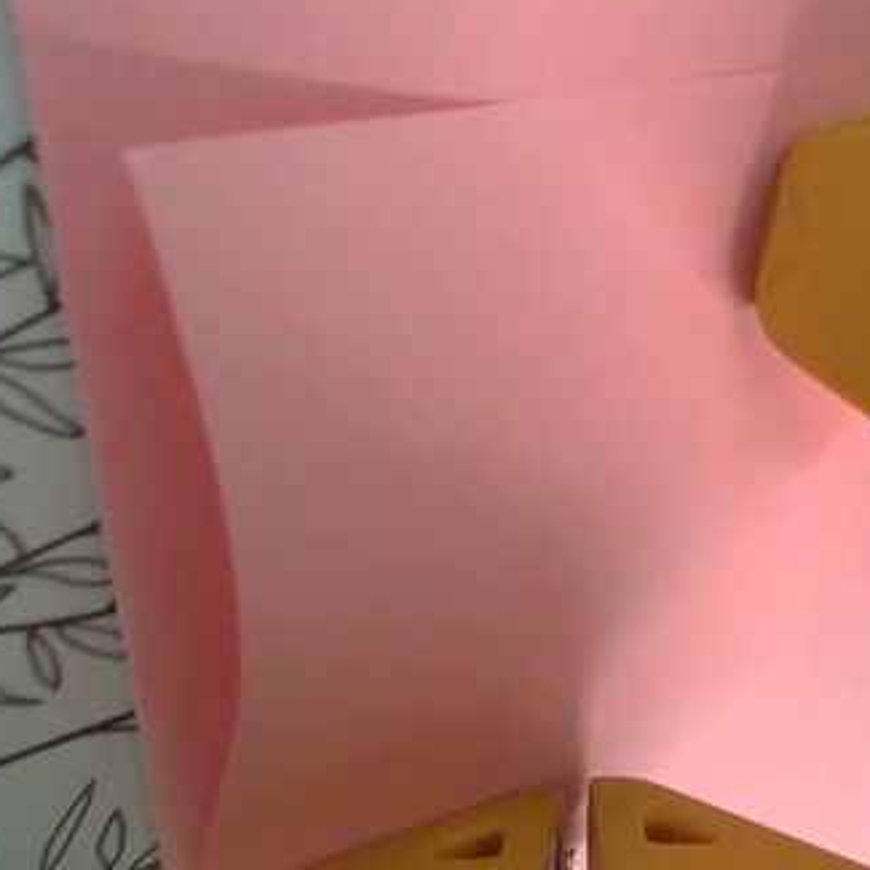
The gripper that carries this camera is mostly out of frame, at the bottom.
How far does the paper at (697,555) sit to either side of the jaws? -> Right 1.1 cm.
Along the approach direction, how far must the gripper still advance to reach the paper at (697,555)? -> ~0.9 cm.
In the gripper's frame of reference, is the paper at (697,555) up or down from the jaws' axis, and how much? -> Up 2.4 cm.
